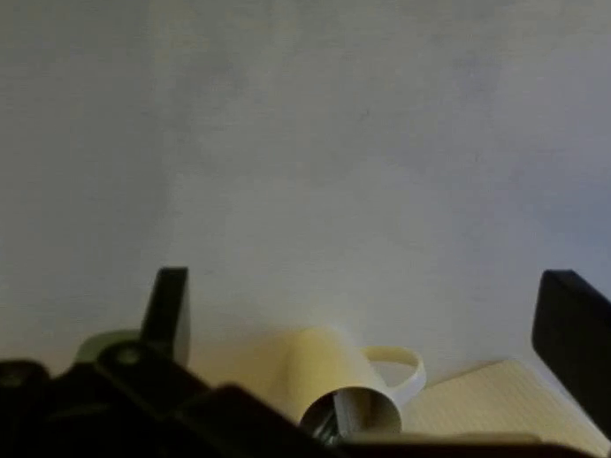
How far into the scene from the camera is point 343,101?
1.665ft

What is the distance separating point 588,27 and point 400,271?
241 millimetres

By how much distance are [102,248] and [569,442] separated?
1.268 ft

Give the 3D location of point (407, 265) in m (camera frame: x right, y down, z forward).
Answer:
(0.086, 0.031, 0.571)

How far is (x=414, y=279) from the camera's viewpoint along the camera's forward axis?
577 millimetres

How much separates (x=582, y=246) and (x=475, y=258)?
0.095 m

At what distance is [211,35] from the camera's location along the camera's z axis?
47.4cm

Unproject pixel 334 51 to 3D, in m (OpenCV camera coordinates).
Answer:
(0.022, -0.135, 0.492)

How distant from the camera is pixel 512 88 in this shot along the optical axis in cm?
52.5

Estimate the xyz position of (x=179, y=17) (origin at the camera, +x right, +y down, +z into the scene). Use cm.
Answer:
(-9.3, -15.6, 46.5)

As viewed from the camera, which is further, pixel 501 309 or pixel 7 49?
pixel 501 309

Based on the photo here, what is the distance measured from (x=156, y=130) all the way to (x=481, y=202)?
0.275 m

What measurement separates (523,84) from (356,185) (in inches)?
5.94

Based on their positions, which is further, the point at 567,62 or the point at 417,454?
the point at 567,62

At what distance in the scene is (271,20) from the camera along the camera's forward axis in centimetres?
47.6

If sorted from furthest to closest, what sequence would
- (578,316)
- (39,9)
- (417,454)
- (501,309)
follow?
(501,309) → (39,9) → (578,316) → (417,454)

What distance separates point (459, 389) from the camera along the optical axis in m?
0.598

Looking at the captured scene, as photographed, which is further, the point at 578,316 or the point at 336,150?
the point at 336,150

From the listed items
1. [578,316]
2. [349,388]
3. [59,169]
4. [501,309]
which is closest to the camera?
[578,316]

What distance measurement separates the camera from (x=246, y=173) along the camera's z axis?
0.518 meters

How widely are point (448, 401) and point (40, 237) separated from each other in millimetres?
375

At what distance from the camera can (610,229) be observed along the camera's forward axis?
0.588 meters

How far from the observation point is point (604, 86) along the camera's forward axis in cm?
53.7
